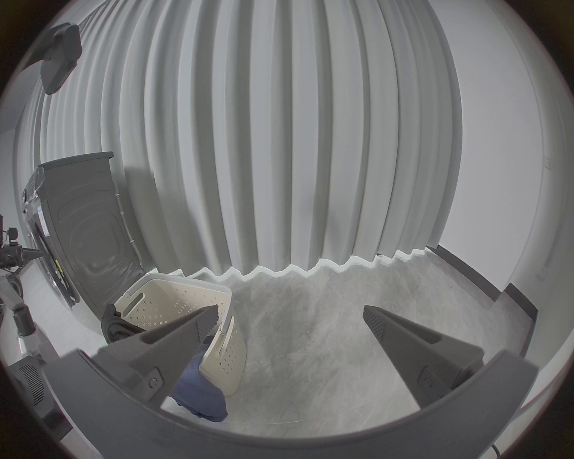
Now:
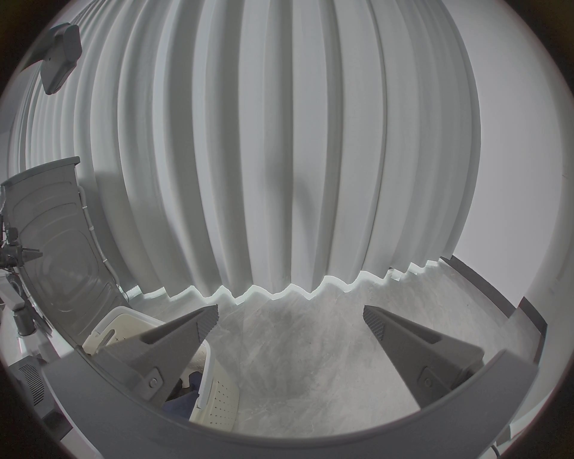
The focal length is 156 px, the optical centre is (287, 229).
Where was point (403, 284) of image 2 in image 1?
[390, 267]
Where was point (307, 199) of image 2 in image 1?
[303, 192]
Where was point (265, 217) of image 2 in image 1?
[271, 206]
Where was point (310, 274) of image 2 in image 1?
[306, 255]
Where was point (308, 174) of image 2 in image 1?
[304, 173]
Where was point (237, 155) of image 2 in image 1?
[249, 157]
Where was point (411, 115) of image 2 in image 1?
[389, 122]
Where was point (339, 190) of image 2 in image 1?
[329, 185]
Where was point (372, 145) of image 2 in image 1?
[355, 149]
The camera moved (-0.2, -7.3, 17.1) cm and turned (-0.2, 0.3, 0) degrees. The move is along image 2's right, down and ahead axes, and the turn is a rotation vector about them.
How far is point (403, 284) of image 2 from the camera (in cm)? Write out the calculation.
In image 1: (390, 267)
Lens distortion: too large to triangulate
Depth ≈ 80.9 cm
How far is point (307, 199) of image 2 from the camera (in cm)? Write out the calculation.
In image 1: (303, 192)
Lens distortion: small
Without the rotation = (303, 192) rotated by (0.2, -0.3, 0) degrees = (302, 191)
Shift in y = 191 - 199 = -8 px, too small to triangulate
Depth ≈ 61.7 cm
